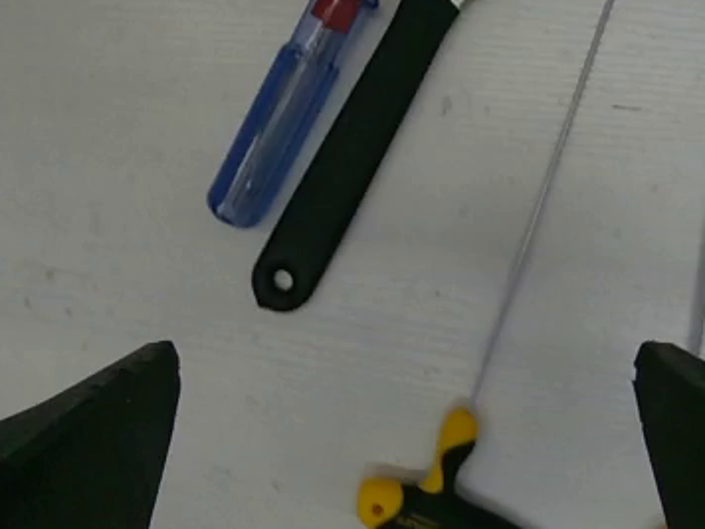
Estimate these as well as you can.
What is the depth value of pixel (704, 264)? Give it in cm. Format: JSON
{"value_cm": 26.1}
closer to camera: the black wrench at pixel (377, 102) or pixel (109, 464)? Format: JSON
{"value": "pixel (109, 464)"}
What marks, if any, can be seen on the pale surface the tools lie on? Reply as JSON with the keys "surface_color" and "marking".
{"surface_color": "white", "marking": "small dark scuffs and specks"}
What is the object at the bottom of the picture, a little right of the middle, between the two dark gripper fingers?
It is a yellow and black tool handle with a long thin metal rod coming out of it.
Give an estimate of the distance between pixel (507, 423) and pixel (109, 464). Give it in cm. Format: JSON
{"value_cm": 18.8}
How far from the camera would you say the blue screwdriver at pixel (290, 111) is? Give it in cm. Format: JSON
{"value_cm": 27.3}
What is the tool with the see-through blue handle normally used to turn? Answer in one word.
Screws
